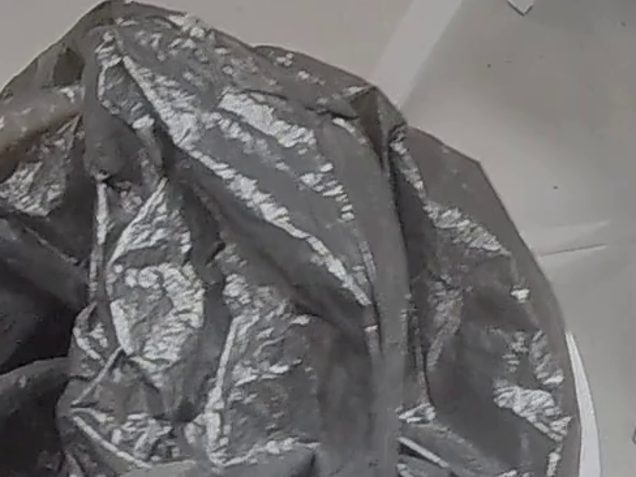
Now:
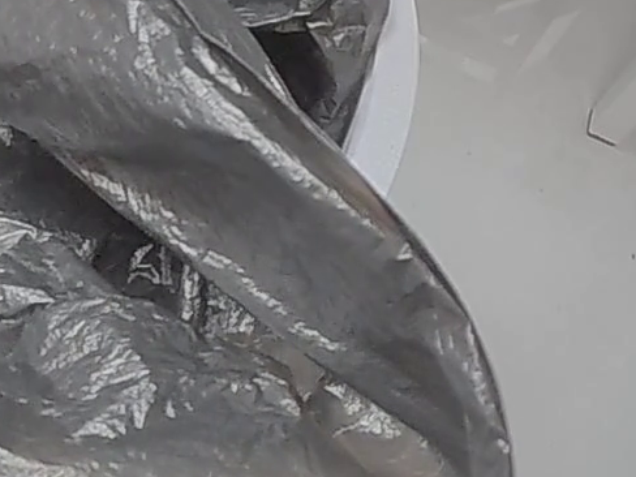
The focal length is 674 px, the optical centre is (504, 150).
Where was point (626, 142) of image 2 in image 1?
out of view
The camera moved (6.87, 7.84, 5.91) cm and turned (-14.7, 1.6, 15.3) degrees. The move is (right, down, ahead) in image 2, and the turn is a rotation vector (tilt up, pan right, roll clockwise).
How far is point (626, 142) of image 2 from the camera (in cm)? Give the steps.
Same point in image 1: out of view, so can't triangulate
Depth by eye ≈ 52.7 cm
